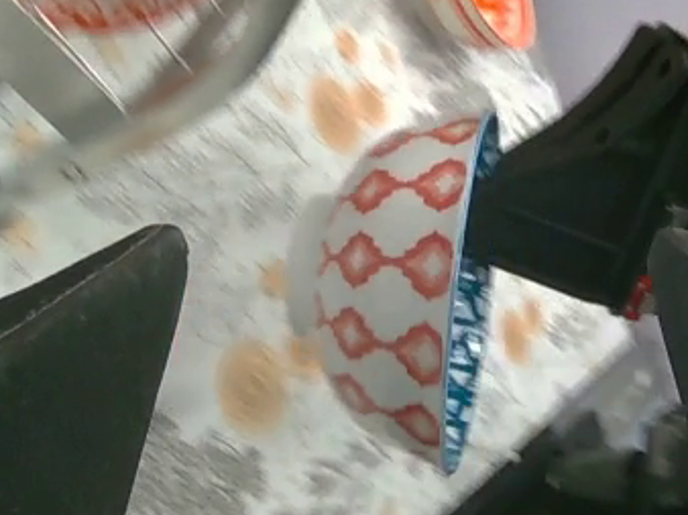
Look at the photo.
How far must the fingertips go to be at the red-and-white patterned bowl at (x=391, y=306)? That's about 7 centimetres.
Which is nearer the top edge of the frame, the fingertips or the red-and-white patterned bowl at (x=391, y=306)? The fingertips are closer to the top edge than the red-and-white patterned bowl at (x=391, y=306).
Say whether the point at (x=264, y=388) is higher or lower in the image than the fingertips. In the image, the point at (x=264, y=388) appears lower than the fingertips.
